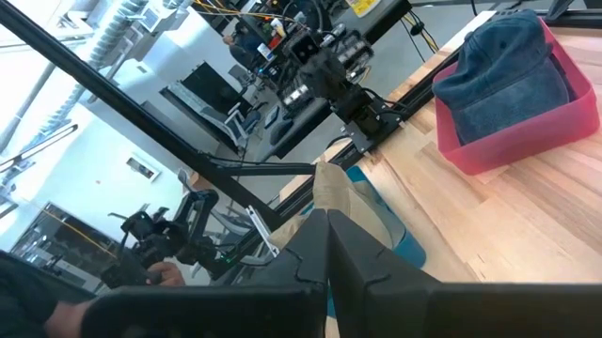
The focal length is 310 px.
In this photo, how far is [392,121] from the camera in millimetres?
719

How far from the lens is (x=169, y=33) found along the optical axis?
458.3cm

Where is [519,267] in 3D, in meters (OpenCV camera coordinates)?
(0.255, 0.110, 0.347)

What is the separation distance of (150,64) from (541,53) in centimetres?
508.8

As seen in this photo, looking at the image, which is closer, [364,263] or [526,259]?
[364,263]

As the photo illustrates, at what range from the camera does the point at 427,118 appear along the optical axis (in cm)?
66.7

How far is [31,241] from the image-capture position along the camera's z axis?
4.05 metres

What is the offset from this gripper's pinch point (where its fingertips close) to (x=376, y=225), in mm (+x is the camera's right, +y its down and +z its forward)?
(112, 67, 365)

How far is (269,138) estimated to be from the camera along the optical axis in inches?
47.61

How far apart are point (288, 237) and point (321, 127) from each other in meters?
0.67

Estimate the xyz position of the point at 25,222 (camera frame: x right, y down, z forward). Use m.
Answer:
(-3.667, 0.685, 4.067)

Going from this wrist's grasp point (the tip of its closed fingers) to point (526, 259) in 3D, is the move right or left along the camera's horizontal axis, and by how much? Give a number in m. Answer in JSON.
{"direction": "right", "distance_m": 0.252}

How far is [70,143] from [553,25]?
526.5 cm

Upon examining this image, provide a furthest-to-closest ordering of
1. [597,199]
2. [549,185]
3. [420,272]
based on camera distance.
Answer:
[549,185] → [597,199] → [420,272]

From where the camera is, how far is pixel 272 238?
0.55 metres

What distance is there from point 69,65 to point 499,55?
790 mm

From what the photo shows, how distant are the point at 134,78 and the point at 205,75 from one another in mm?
1035

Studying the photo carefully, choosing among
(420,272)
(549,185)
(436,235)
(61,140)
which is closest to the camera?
(420,272)

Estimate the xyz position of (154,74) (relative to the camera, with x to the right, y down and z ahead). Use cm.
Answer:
(-218.5, -147.5, 461.7)

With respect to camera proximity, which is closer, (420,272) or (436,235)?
(420,272)

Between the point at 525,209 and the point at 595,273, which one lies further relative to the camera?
the point at 525,209

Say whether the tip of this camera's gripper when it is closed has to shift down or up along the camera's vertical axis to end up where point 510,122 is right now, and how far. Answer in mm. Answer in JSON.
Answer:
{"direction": "up", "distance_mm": 86}

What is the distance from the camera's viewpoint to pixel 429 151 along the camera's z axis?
0.59 metres

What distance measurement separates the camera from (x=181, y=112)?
4791mm

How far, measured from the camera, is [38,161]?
415.0 cm

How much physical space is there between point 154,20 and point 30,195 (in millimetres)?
2993

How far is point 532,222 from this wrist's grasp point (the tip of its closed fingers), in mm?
381
